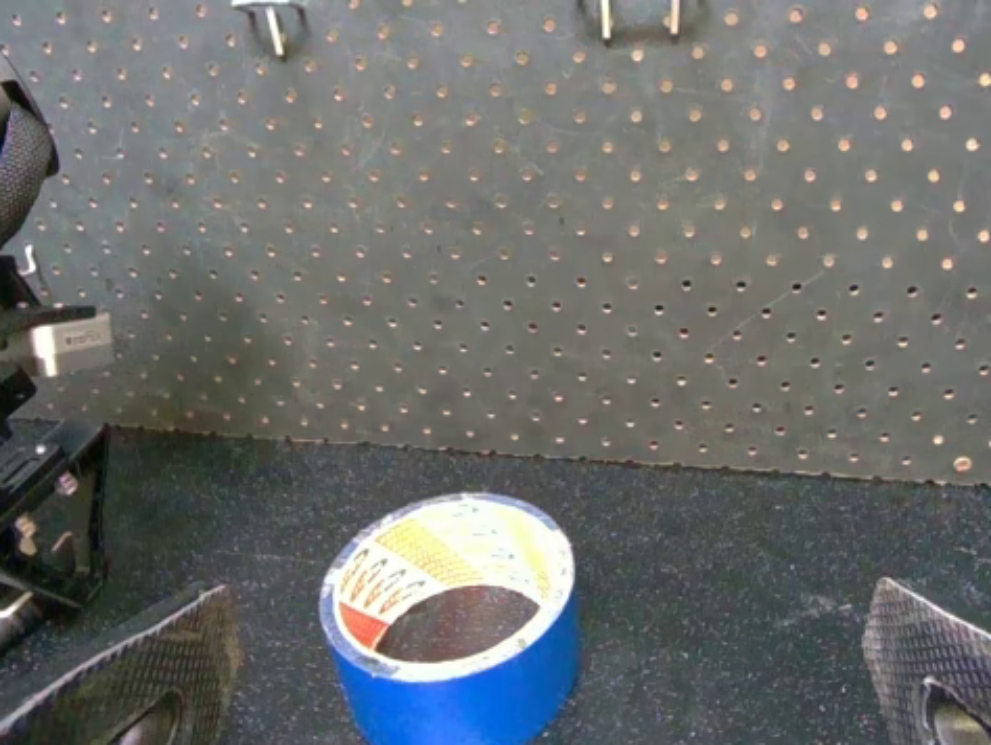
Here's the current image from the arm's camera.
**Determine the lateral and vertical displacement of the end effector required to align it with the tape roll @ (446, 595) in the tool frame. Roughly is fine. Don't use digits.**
Left: five centimetres, down: fifteen centimetres

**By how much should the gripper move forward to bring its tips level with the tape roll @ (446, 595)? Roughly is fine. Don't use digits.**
Fifteen centimetres

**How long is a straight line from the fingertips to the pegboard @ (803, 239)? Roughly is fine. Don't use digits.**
Twenty-six centimetres

